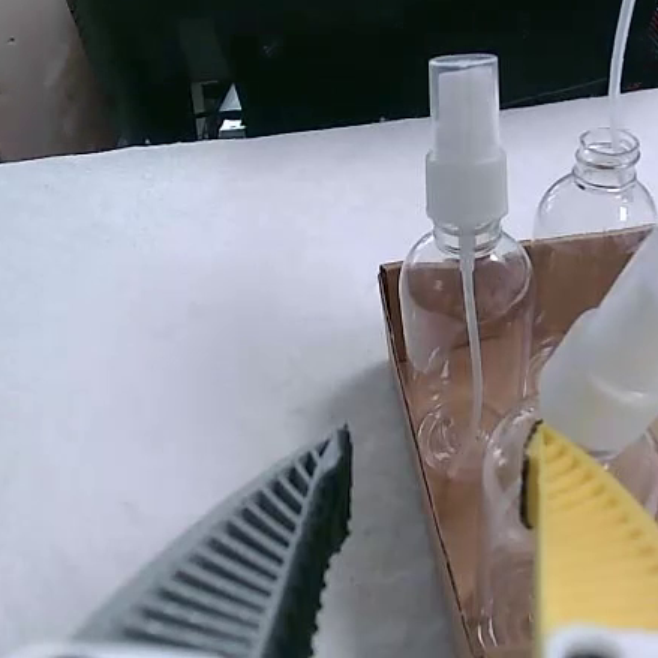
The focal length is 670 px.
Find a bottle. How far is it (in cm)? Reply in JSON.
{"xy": [468, 275], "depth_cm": 20.3}
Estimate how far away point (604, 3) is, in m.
0.600
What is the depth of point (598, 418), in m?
0.135
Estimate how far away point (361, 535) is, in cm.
24.9
